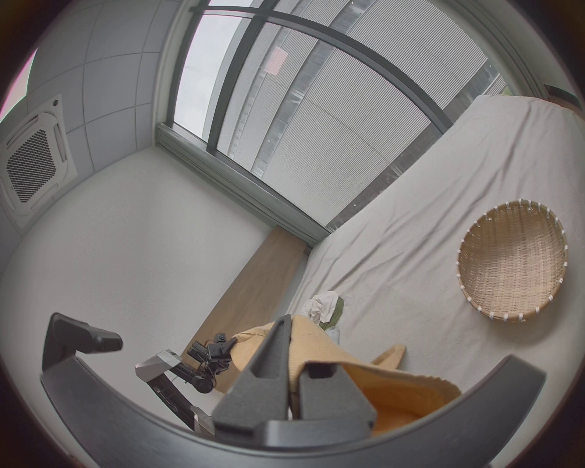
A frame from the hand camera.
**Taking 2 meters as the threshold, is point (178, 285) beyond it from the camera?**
nope

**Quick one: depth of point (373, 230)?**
0.86 meters

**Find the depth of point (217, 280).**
1.15 meters

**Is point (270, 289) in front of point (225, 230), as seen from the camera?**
yep

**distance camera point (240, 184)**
1.48 meters

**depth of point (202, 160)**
1.45 meters

